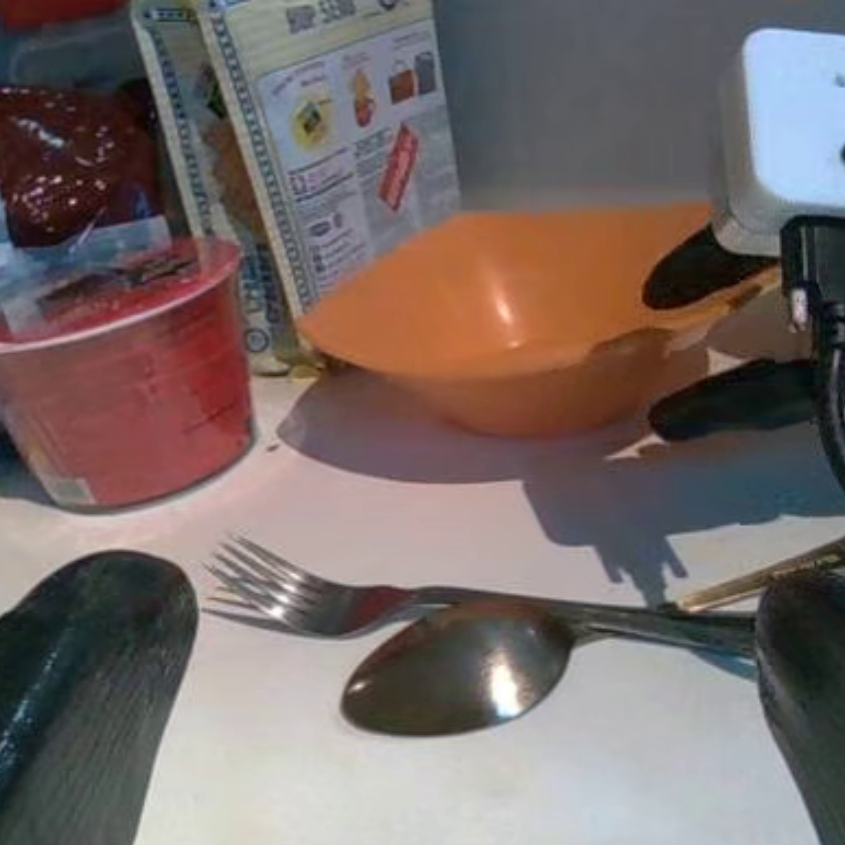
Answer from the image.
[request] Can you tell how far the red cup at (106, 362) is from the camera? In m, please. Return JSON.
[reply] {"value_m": 0.333}
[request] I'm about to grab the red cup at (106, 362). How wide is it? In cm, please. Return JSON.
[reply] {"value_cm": 10.3}
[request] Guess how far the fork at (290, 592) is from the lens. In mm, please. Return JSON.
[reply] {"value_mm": 292}
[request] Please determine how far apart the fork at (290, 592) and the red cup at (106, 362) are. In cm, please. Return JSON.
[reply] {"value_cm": 11.8}
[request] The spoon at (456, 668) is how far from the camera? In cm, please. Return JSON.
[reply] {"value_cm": 24.7}
